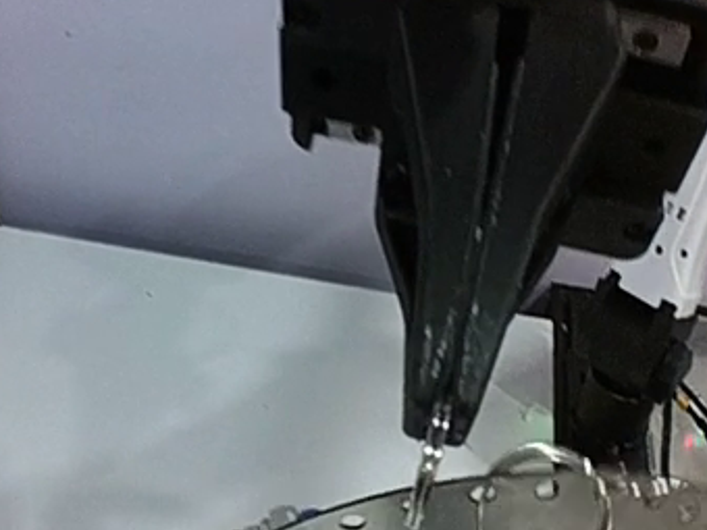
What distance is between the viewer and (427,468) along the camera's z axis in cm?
11.3

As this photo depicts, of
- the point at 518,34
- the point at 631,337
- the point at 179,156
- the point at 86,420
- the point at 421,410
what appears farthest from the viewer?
the point at 179,156

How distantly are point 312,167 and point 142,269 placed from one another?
0.21m

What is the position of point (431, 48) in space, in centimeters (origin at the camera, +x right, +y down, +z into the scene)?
(1.5, -4.0, 12.8)

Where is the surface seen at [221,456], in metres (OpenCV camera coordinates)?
(-0.101, 0.149, 0.534)

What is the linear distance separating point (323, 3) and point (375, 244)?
2.104 feet

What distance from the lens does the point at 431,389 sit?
0.11 meters

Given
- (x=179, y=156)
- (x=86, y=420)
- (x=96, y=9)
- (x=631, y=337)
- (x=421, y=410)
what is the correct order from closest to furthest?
(x=421, y=410) < (x=631, y=337) < (x=86, y=420) < (x=96, y=9) < (x=179, y=156)

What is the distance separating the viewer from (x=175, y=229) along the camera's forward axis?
2.710ft

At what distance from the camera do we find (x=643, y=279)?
472 millimetres

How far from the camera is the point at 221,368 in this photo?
2.029 ft

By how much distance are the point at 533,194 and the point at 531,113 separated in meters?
0.01

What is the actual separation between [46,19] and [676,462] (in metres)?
0.77

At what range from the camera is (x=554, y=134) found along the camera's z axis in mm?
120

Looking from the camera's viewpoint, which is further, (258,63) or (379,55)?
(258,63)

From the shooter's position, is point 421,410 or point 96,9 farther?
point 96,9

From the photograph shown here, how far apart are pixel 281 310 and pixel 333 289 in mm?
65

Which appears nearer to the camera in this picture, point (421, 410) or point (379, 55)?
point (421, 410)

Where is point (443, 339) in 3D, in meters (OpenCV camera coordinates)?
(0.014, 0.012, 0.111)

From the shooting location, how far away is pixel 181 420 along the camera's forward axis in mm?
562

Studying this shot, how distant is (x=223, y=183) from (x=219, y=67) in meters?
0.14

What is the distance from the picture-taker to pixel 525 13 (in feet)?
0.43

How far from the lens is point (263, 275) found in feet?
2.44
